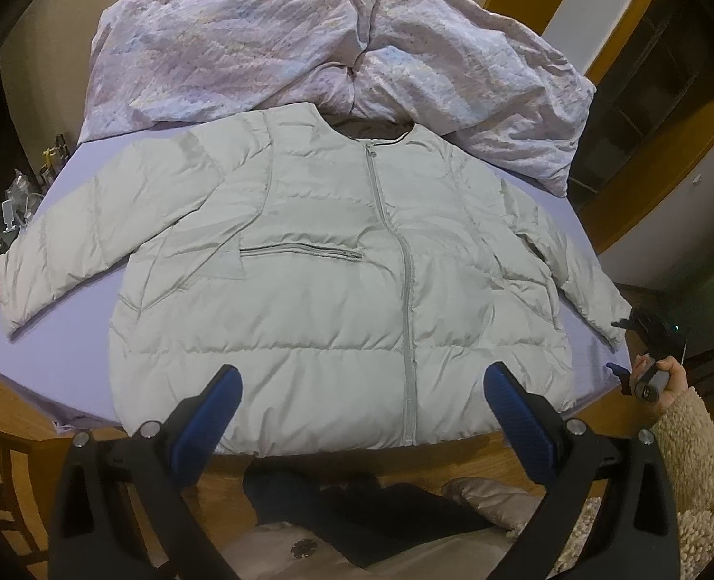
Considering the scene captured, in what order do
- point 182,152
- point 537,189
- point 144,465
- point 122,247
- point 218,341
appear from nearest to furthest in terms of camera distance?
point 144,465
point 218,341
point 122,247
point 182,152
point 537,189

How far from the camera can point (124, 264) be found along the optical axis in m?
0.27

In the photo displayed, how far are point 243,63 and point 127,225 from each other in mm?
333

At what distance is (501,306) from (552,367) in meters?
0.11

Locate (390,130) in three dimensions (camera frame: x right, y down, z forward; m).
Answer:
(0.063, -0.302, 0.494)

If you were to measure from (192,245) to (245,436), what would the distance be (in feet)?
0.64

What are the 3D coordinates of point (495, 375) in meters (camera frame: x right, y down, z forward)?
(0.053, 0.033, 0.099)

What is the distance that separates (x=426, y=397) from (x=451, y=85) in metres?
0.54

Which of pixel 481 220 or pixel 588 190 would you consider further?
pixel 588 190

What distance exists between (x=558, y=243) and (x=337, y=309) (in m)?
0.45

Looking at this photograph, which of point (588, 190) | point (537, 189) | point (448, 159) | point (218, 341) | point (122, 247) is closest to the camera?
point (218, 341)

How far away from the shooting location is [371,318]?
26.8cm

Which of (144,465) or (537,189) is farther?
(537,189)

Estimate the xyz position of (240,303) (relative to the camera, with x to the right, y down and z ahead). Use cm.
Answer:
(-10.1, 1.2, 24.0)

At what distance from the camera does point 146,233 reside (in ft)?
0.90

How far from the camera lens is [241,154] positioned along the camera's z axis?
1.195 ft

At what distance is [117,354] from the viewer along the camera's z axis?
0.20 meters

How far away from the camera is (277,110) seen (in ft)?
1.39

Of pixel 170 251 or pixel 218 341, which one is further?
pixel 170 251

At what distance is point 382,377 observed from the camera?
248mm

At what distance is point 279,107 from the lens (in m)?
0.43

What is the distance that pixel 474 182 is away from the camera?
484 millimetres

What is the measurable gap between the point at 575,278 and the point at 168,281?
604 millimetres
